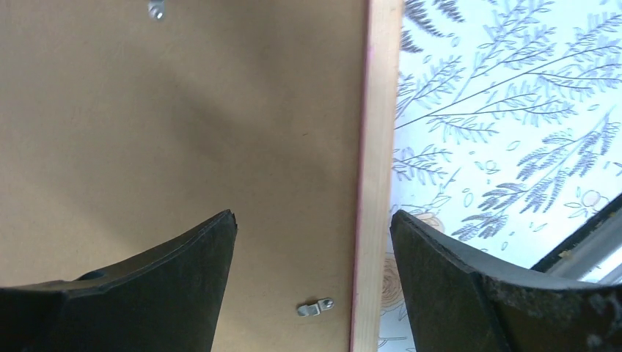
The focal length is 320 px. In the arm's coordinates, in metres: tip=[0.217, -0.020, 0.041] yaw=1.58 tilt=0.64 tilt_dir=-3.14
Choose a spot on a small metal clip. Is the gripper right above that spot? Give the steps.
Small metal clip: pixel (307, 309)
Going straight down, the gripper lands at: (312, 195)
Gap right in the picture ~ -0.004 m
Gap up in the picture ~ -0.075 m
Picture right, in the arm's axes = (cos(yaw), sin(yaw)) = (cos(1.58), sin(1.58)) = (-0.009, 1.000)
Picture up, in the arm's axes = (-sin(yaw), cos(yaw)) = (-1.000, -0.009)
Move = gap right * picture right + gap up * picture up = -0.004 * (-0.009, 1.000) + (-0.075) * (-1.000, -0.009) = (0.075, -0.003) m
Goal = tip + move = (0.217, -0.020) + (0.075, -0.003) = (0.292, -0.023) m
Length of the move = sqrt(0.075**2 + (-0.003)**2) = 0.075 m
Lined up (within 0.02 m)? 0.075 >= 0.02, so no
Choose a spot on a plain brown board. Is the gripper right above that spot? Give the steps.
Plain brown board: pixel (177, 119)
Going straight down, the gripper lands at: (312, 195)
Gap right in the picture ~ -0.074 m
Gap up in the picture ~ 0.045 m
Picture right, in the arm's axes = (cos(yaw), sin(yaw)) = (cos(1.58), sin(1.58)) = (-0.009, 1.000)
Picture up, in the arm's axes = (-sin(yaw), cos(yaw)) = (-1.000, -0.009)
Move = gap right * picture right + gap up * picture up = -0.074 * (-0.009, 1.000) + 0.045 * (-1.000, -0.009) = (-0.044, -0.074) m
Goal = tip + move = (0.217, -0.020) + (-0.044, -0.074) = (0.173, -0.094) m
Length of the move = sqrt((-0.044)**2 + (-0.074)**2) = 0.086 m
Lined up (within 0.02 m)? 0.086 >= 0.02, so no
